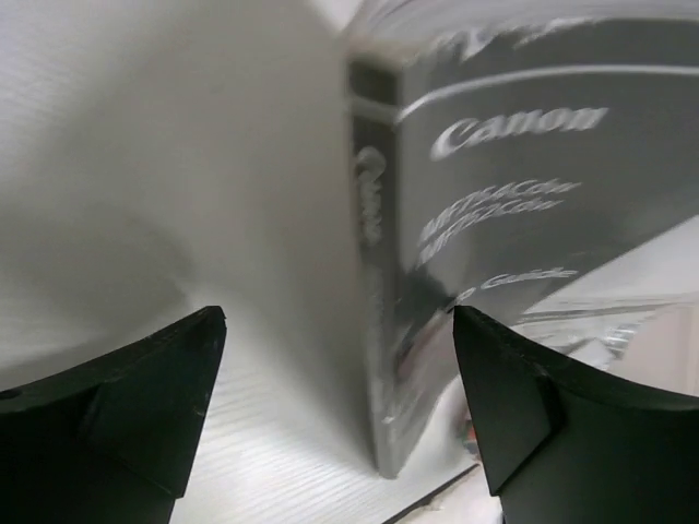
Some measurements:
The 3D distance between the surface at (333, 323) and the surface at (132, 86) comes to 13.3 centimetres.
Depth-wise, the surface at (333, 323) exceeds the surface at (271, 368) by 3.0 centimetres.
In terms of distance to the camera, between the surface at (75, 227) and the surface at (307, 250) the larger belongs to the surface at (307, 250).
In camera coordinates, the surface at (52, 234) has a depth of 12.0 centimetres.
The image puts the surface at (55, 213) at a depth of 12.0 centimetres.
